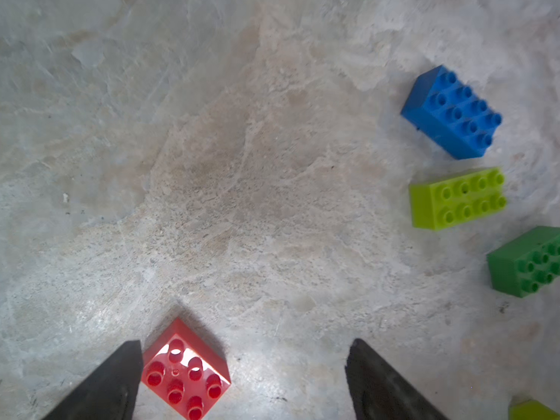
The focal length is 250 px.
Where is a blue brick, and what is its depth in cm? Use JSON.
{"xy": [446, 111], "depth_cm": 17.4}
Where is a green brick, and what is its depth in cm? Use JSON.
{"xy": [451, 200], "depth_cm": 17.8}
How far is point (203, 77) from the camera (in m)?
0.158
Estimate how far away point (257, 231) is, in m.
0.170
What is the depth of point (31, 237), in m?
0.143
